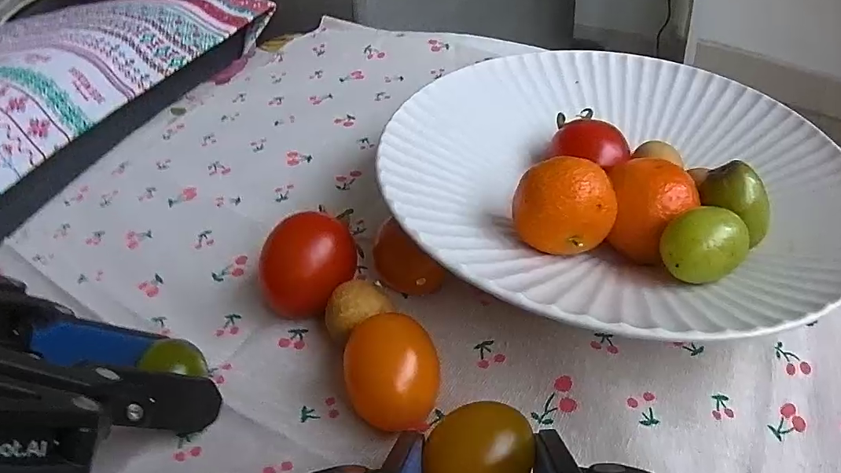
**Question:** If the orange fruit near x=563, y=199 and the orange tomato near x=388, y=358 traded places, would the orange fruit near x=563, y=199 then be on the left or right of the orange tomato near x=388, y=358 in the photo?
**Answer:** Left.

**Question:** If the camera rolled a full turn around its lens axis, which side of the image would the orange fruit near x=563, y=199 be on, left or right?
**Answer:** Right.

